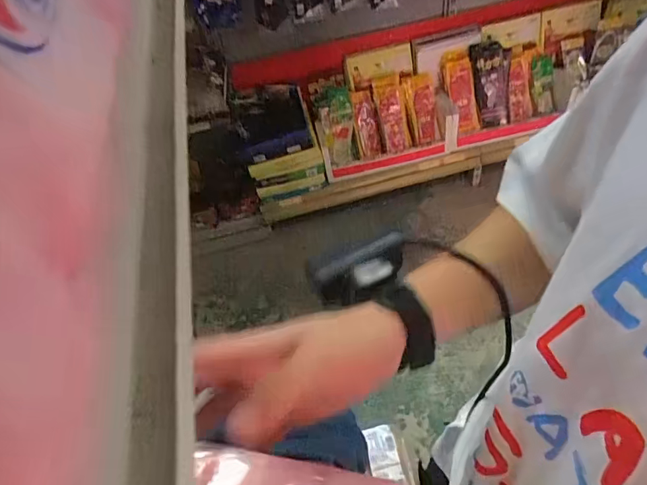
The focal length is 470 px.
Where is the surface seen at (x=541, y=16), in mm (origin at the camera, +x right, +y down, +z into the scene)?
(799, -827, 1702)

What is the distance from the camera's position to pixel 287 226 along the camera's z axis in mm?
1931

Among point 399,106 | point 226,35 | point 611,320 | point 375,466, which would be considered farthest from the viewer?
point 399,106

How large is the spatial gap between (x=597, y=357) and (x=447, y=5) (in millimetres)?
1692

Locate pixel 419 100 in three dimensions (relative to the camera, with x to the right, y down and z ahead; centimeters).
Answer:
(37.2, -54.5, 181.4)

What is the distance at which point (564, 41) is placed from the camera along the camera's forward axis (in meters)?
1.744

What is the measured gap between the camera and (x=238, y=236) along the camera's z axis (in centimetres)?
192.0

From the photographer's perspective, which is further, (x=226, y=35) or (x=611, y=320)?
(x=226, y=35)

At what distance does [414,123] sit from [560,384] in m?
1.685

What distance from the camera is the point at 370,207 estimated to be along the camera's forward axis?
6.349 ft

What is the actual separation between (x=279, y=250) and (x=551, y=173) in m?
1.678

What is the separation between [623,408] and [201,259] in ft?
5.948

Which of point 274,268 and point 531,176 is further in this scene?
point 274,268

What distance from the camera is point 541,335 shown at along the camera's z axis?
0.269 metres

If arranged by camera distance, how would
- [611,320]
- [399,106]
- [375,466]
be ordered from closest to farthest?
[611,320], [375,466], [399,106]

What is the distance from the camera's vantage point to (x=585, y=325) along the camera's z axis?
0.233 m

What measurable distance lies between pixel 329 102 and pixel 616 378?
5.484ft

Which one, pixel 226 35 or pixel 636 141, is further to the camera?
pixel 226 35

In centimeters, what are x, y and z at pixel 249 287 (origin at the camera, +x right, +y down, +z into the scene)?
(-30.8, 18.8, 200.8)

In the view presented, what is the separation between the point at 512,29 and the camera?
5.642 ft

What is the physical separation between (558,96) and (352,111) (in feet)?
2.690

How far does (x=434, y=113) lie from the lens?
1829 mm

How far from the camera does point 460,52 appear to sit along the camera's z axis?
1746 millimetres
